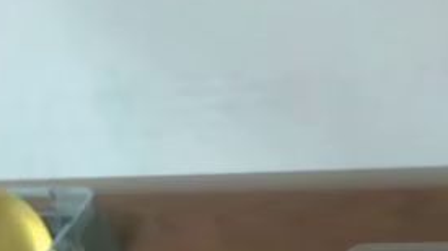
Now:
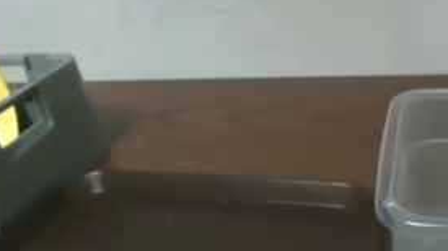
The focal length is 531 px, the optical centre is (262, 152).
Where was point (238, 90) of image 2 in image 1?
[222, 192]
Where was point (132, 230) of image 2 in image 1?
out of view
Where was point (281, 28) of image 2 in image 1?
[254, 142]
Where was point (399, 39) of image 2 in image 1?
[349, 150]
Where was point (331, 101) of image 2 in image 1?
[299, 205]
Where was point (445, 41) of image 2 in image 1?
[384, 151]
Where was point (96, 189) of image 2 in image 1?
out of view
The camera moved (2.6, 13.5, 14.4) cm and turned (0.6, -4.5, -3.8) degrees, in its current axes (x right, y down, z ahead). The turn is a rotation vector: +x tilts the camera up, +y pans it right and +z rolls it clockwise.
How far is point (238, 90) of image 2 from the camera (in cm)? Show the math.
Match in image 1: (222, 192)
Lens distortion: small
Corrected for the turn = (222, 192) rotated by (-0.6, 4.5, 3.8) degrees = (261, 196)
Shift in y = 196 - 90 = 106 px
Pixels from centre = 196 - 152 = 44 px
Depth = (focal length × move down - pixels from centre × move ahead) / shift = (531 × 13.5 - 44 × 14.4) / 106 = (7168.5 - 633.6) / 106 = 6534.9 / 106 = 61.6 cm
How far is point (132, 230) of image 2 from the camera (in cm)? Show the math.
Match in image 1: out of view, so can't triangulate
Depth by eye ≈ 41.5 cm
